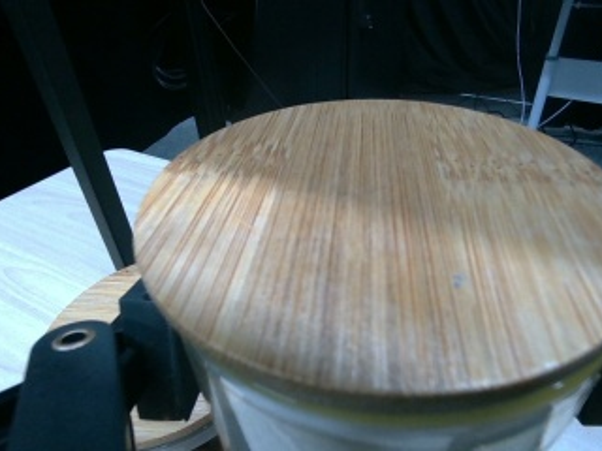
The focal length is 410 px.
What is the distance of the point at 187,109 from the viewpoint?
1617 millimetres

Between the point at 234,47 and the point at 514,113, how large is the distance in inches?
50.26

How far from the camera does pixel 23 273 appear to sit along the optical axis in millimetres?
312

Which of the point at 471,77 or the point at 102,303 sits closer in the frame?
the point at 102,303

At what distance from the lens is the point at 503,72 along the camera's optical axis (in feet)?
5.816

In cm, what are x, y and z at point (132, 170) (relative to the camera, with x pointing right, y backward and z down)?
(-17.2, -43.1, -5.7)

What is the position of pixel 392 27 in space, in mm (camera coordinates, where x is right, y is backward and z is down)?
(373, -1636, -808)

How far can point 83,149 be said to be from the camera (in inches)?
6.48

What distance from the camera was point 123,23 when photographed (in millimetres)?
1294

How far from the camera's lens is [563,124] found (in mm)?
1764

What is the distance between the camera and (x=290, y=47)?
4.773 feet

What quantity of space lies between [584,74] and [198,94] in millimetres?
1403

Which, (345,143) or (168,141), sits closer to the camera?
(345,143)

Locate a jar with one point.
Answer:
[392, 282]

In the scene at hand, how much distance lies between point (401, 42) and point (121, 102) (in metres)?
1.218

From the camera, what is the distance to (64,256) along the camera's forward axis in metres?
0.324

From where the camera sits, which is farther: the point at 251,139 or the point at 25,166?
the point at 25,166

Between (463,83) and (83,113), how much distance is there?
2.051 m
